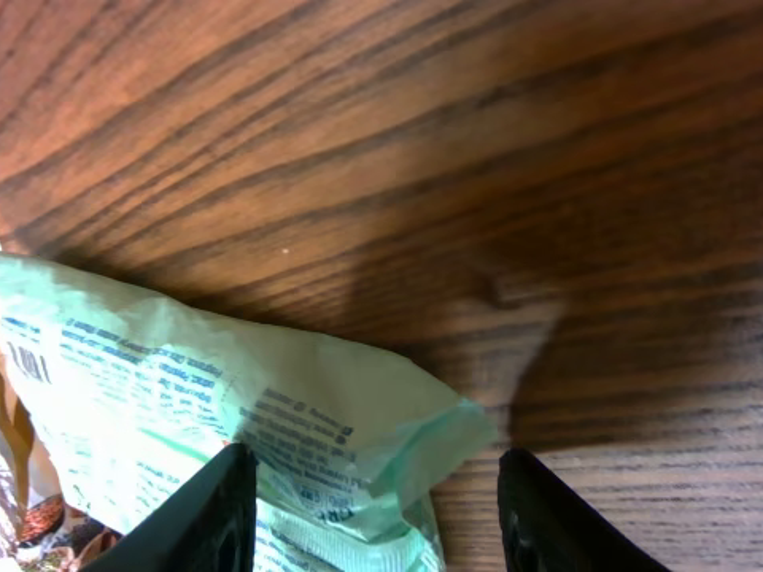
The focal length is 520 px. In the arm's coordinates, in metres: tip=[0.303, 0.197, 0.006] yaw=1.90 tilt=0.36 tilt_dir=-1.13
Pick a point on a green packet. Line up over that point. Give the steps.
Green packet: at (153, 380)
Going straight down, the gripper lands at: (390, 472)
Gap right in the picture: about -0.051 m
Gap up in the picture: about 0.008 m
Picture right, in the arm's axes = (cos(yaw), sin(yaw)) = (cos(1.90), sin(1.90)) = (-0.323, 0.946)
Picture up, in the arm's axes = (-sin(yaw), cos(yaw)) = (-0.946, -0.323)
Move = gap right * picture right + gap up * picture up = -0.051 * (-0.323, 0.946) + 0.008 * (-0.946, -0.323) = (0.009, -0.051) m
Goal = tip + move = (0.303, 0.197) + (0.009, -0.051) = (0.312, 0.146) m
Length of the move = sqrt(0.009^2 + (-0.051)^2) = 0.052 m
Lined up to begin with (within 0.02 m)? 0.052 >= 0.02, so no
